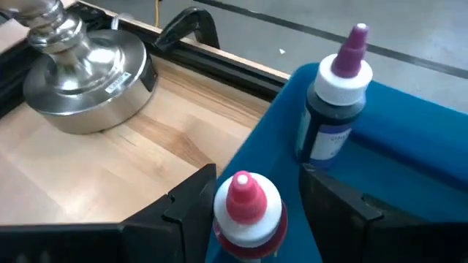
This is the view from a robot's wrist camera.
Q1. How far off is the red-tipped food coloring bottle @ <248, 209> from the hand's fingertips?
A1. 2.8 cm

